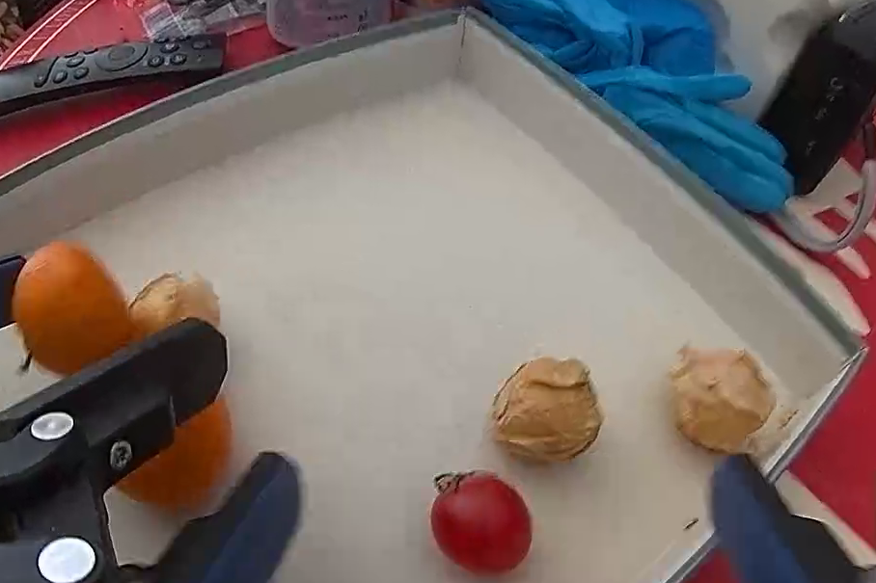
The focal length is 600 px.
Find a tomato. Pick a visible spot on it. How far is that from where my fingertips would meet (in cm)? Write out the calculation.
Where the fingertips would meet: pixel (508, 461), depth ≈ 12.9 cm
Tomato: pixel (481, 521), depth ≈ 12.9 cm
Ahead = object depth − fingertip depth = 12.9 − 12.9 = 0.0 cm
Right of the fingertips ≈ -0.6 cm
Down from the fingertips ≈ 1.4 cm
Distance = √(ahead² + right² + down²) = √(0.0² + (-0.6)² + 1.4²) = 1.5 cm
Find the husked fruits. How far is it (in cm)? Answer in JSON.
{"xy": [547, 410], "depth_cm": 14.5}
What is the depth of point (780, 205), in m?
0.23
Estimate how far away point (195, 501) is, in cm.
13.0
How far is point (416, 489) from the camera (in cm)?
14.9
